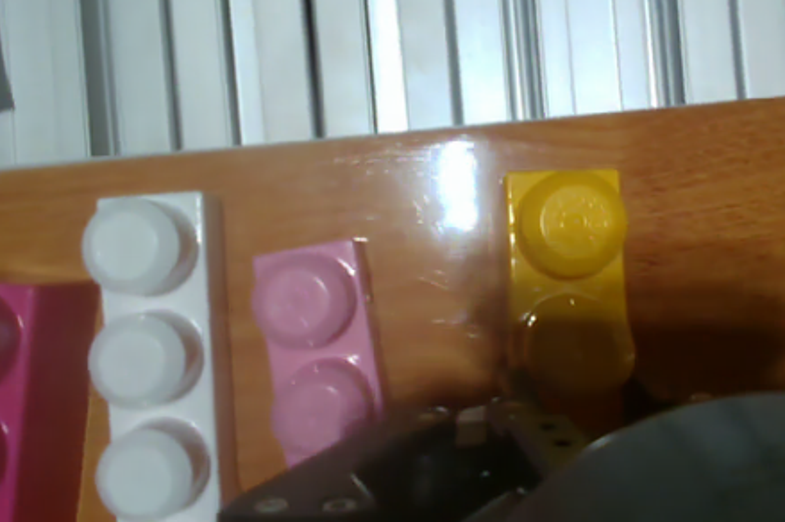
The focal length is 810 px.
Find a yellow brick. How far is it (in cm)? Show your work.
Position in the image: (571, 345)
Opposite edges: (510, 285), (623, 280)
Apparent size = √((623 - 510)² + (285 - 280)²) = 113 px
Real size ≈ 2.5 cm
Depth = focal length · real size / apparent size = 810 · 2.5 / 113 = 17.9 cm
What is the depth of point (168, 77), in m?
0.26
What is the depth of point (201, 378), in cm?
23.8
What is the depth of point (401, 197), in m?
0.26
